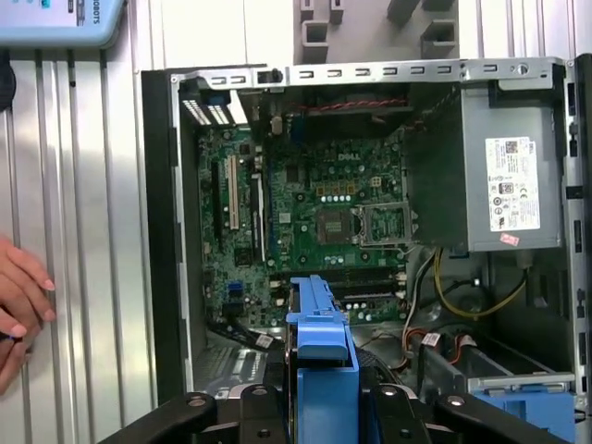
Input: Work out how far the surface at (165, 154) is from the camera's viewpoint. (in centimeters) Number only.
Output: 28.3
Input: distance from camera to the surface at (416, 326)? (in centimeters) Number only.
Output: 44.4
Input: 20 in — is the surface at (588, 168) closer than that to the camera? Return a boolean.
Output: true
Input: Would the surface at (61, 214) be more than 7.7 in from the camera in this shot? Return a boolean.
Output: true
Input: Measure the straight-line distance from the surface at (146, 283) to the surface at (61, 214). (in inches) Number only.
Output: 5.4
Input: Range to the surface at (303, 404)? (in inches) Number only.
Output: 4.9
